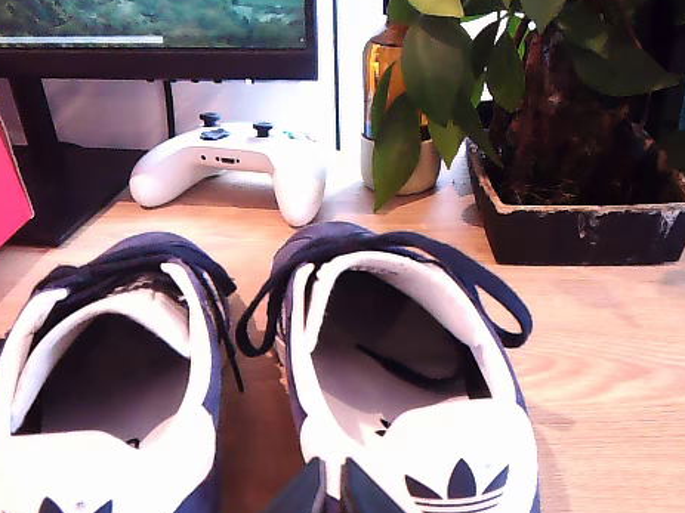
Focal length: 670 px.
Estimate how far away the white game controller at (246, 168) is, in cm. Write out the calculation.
Actual span ≈ 14.7 cm
Edges: (144, 155), (325, 178)
Apparent span = √((325 − 144)² + (178 − 155)²) = 182 px
Depth = focal length × actual span / apparent span = 670 × 14.7 / 182 = 54.1 cm
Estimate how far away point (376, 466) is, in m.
0.18
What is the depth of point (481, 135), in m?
0.44
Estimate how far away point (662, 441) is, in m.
0.30
